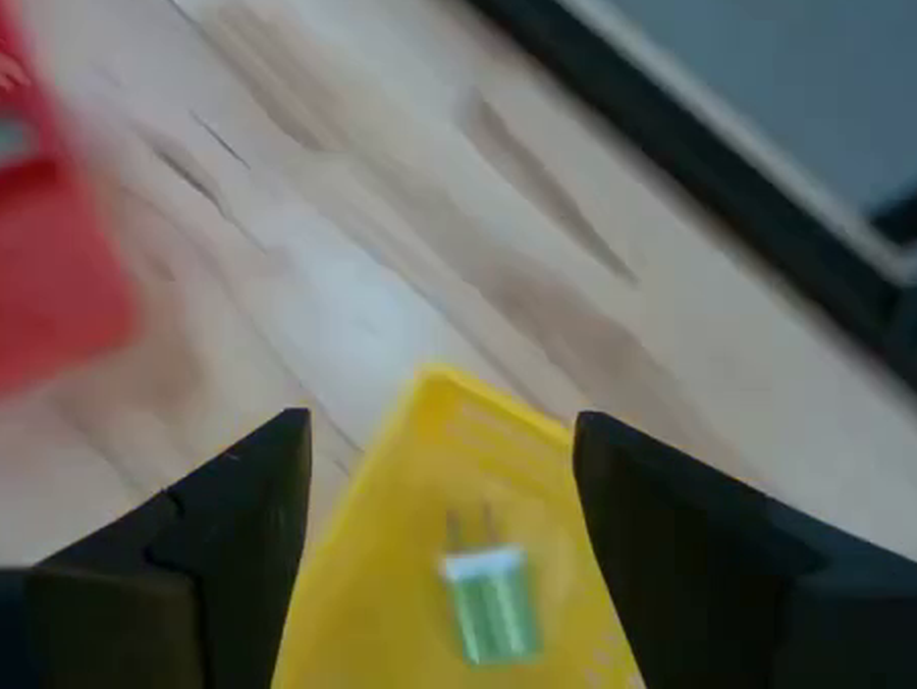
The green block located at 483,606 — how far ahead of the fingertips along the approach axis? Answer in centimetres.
It's 8 cm.

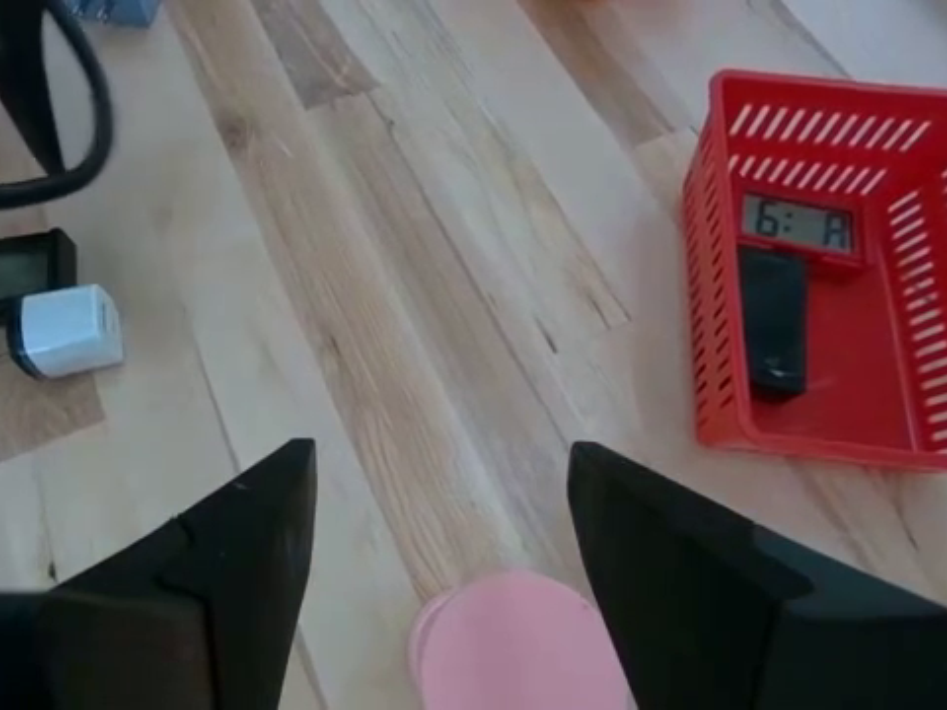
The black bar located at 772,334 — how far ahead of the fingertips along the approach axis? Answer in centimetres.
It's 14 cm.

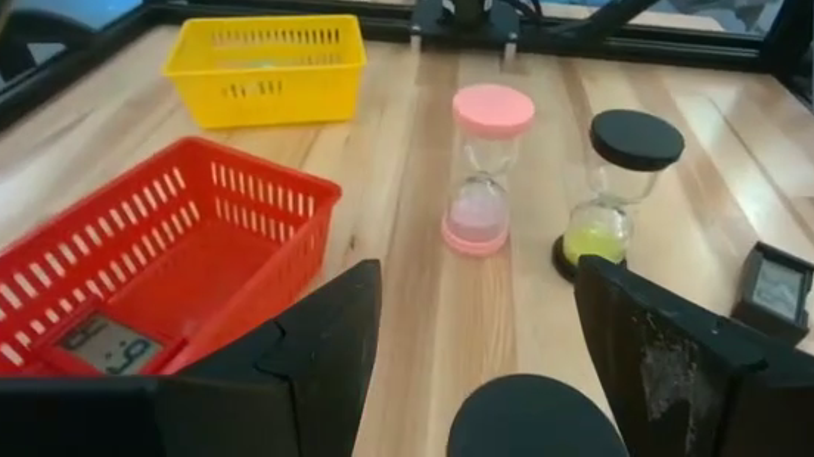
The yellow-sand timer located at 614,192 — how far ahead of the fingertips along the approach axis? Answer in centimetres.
It's 14 cm.

